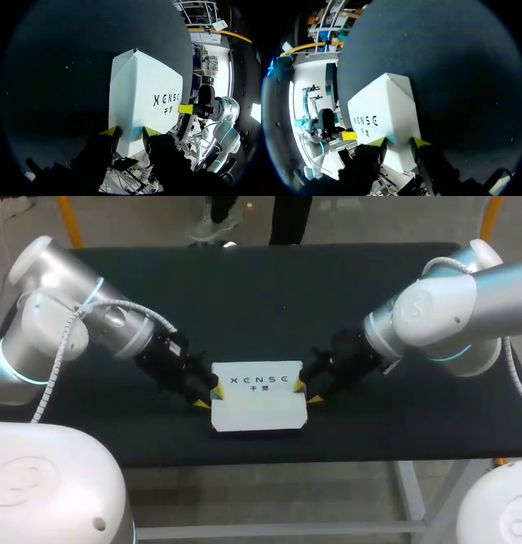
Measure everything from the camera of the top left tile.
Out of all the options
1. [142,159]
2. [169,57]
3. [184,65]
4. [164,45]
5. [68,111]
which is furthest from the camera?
[142,159]

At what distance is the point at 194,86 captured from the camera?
3.392 metres

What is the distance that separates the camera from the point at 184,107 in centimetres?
21.5

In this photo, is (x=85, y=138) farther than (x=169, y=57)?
No

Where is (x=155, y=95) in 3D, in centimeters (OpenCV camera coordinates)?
(3.3, -0.1, 11.3)

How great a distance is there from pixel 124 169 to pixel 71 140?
0.916 m

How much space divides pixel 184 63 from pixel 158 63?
324 mm

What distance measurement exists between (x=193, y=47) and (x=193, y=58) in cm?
87.4

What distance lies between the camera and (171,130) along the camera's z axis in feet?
4.327

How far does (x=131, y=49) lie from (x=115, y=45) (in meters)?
0.030

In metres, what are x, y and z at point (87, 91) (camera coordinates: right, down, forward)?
(-0.053, -0.005, 0.094)

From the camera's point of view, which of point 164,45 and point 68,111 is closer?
point 68,111

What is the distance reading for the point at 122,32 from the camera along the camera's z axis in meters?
0.106

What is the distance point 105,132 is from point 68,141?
62 millimetres

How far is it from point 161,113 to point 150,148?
0.079m

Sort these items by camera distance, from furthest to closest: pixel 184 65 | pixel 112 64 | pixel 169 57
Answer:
pixel 184 65 → pixel 169 57 → pixel 112 64

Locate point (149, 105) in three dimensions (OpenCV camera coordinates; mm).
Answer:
(22, 12, 107)

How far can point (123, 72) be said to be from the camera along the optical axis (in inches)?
3.52

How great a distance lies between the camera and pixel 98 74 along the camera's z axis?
0.327 ft

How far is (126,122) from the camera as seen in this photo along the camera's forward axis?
0.308 ft

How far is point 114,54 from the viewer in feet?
0.353

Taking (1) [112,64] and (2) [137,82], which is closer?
(2) [137,82]

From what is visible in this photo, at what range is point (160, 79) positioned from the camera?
117 millimetres
